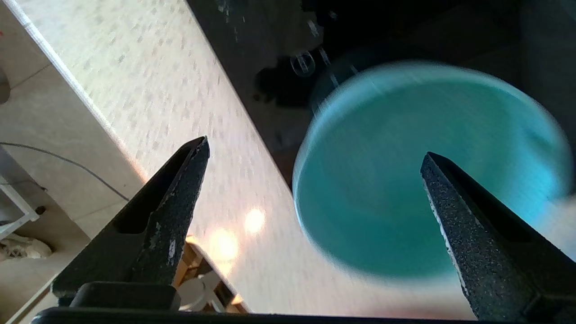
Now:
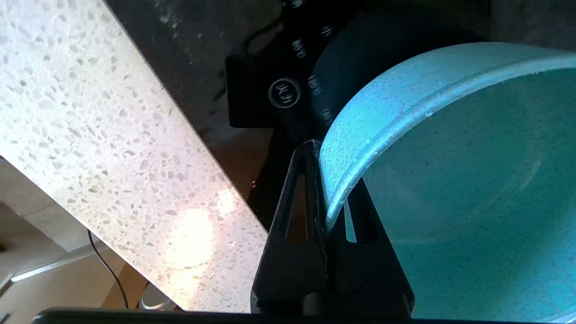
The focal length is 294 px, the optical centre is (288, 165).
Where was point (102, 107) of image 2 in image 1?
[171, 75]
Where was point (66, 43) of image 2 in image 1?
[153, 28]
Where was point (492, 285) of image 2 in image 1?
hidden
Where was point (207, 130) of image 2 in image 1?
[245, 94]
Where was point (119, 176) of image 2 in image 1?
[177, 131]
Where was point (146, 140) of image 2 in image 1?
[199, 102]
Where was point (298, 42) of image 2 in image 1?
[313, 25]
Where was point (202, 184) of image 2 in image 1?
[238, 140]
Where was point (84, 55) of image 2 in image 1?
[163, 37]
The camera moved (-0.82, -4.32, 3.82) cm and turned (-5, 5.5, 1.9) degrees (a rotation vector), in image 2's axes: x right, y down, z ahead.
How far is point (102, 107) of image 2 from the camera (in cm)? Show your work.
Same point in image 1: (171, 75)
Lens distortion: small
Without the rotation = (171, 75) rotated by (5, -5.5, -1.9) degrees = (129, 46)
Parallax in y = 46 - 107 = -61 px
Pixels from centre = 46 - 165 = -119 px
Depth = (focal length × move down - pixels from centre × move ahead) / parallax = (294 × (-4.32) - (-119) × 3.82) / (-61) = (-1270.08 - (-454.58)) / (-61) = -815.5 / (-61) = 13.4 cm
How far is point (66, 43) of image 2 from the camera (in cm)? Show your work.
Same point in image 1: (153, 28)
Lens distortion: small
Without the rotation = (153, 28) rotated by (5, -5.5, -1.9) degrees = (104, -8)
Parallax in y = -8 - 43 = -51 px
Pixels from centre = -8 - 165 = -173 px
Depth = (focal length × move down - pixels from centre × move ahead) / parallax = (294 × (-4.32) - (-173) × 3.82) / (-51) = (-1270.08 - (-660.86)) / (-51) = -609.22 / (-51) = 11.9 cm
